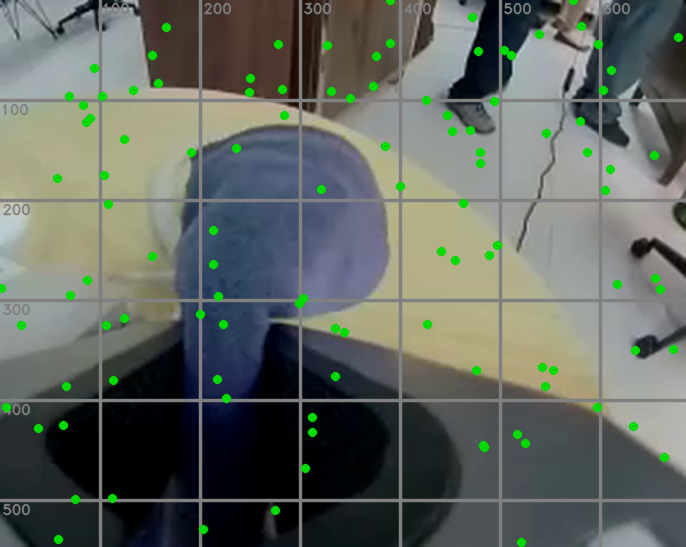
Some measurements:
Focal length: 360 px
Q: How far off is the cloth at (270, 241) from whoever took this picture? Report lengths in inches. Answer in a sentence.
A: That's 3.8 inches.
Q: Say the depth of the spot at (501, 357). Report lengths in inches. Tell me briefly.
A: 7.1 inches or so.
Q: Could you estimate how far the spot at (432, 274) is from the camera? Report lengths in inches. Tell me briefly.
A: 7.9 inches, roughly.
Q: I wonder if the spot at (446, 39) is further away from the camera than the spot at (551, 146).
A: yes
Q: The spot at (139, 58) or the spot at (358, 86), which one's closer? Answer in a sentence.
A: That's the spot at (358, 86).
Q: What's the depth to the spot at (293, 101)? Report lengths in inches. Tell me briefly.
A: Somewhere near 36.8 inches.
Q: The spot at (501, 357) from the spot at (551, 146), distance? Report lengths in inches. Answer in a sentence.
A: I'd say 65.3 inches.
